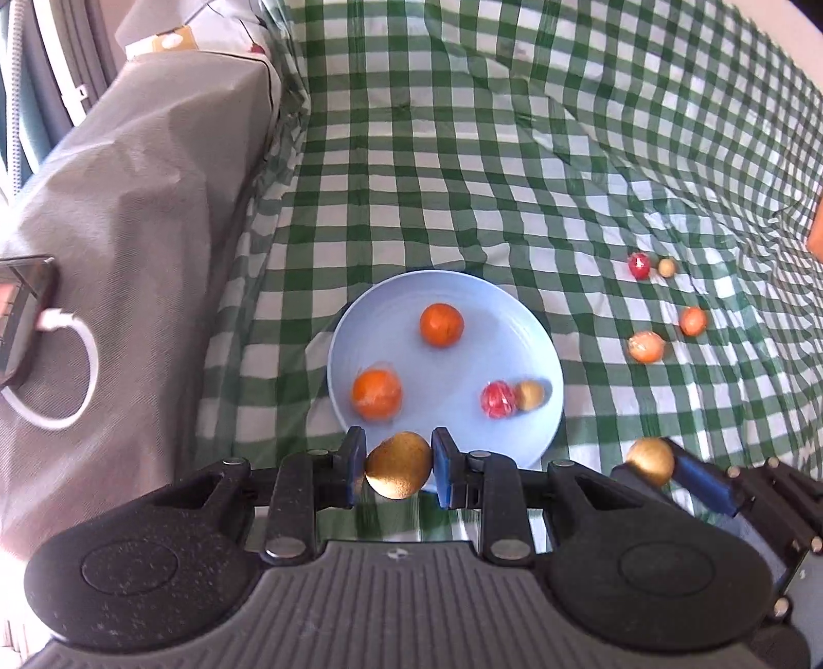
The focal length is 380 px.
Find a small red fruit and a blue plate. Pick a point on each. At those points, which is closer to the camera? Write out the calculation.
Small red fruit: at (498, 403), depth: about 28.9 cm
Blue plate: at (504, 342), depth: about 33.9 cm
Comparison: 28.9 < 33.9
Answer: small red fruit
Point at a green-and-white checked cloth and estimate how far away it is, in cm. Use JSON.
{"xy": [521, 145], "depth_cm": 47.9}
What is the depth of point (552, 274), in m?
0.40
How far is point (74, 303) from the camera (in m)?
0.16
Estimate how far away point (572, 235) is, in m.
0.43
